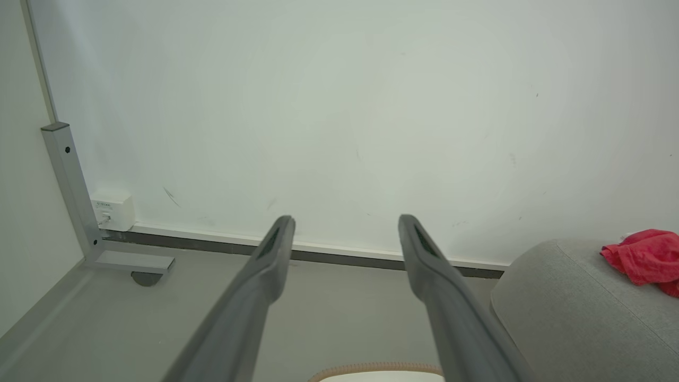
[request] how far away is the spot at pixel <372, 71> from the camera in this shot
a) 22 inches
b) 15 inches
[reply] a
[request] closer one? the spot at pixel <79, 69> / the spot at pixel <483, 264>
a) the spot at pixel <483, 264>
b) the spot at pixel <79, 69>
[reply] b
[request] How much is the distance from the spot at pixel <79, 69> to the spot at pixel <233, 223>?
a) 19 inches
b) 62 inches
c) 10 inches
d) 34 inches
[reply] a
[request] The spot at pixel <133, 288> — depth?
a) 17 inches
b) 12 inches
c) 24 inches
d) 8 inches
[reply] c
